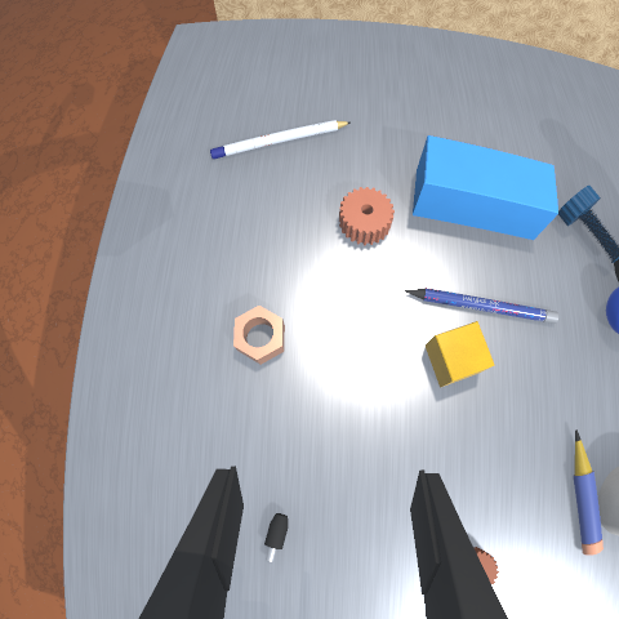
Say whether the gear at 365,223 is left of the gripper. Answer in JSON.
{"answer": false}
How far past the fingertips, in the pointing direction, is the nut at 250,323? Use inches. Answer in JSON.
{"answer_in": 7.7}
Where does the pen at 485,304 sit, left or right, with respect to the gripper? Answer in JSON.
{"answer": "right"}
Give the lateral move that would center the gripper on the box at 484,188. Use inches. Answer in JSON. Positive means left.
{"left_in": -4.2}
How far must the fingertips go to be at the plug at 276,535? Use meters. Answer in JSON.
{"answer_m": 0.197}
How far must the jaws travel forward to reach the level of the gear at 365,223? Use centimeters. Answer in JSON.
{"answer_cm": 24.2}
